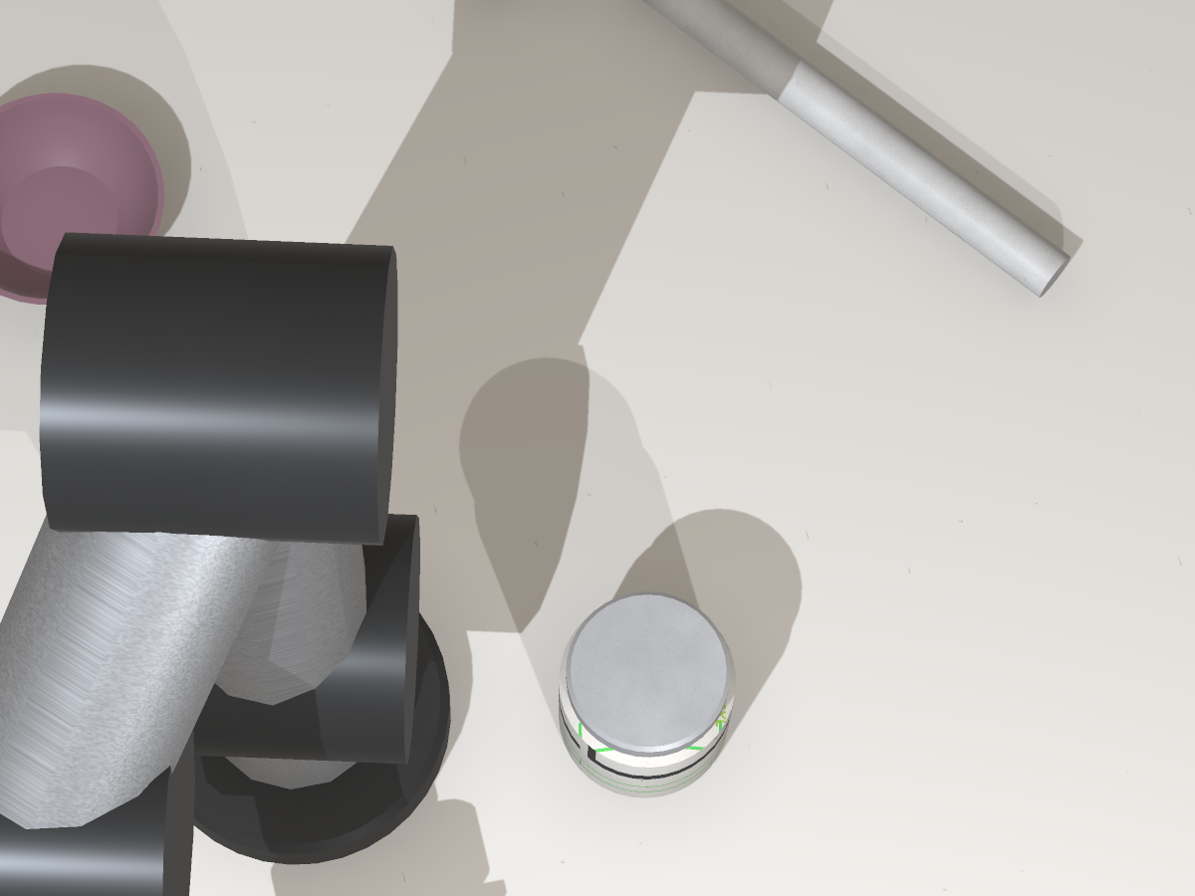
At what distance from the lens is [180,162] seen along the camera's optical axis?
6.201 feet

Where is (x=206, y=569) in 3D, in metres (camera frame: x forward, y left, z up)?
(1.382, 0.140, -0.044)

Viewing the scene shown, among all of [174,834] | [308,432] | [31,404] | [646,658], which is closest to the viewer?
[308,432]

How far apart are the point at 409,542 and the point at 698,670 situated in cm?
17.0

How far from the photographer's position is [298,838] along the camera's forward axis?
1.760 metres

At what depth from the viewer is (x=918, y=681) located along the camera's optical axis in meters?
1.820

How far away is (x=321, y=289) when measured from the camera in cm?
134.7

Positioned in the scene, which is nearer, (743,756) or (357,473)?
(357,473)

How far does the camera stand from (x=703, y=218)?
188.5 centimetres

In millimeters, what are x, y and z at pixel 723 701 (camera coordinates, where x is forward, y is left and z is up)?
(1720, -56, -113)

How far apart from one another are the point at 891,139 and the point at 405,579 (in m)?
0.401

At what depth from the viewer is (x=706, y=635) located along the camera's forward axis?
172.7 centimetres

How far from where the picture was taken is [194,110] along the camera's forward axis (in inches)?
74.73

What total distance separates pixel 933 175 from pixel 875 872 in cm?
33.9

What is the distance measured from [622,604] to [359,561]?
216mm

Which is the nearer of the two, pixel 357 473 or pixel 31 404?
pixel 357 473

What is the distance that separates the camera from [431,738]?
5.820 ft
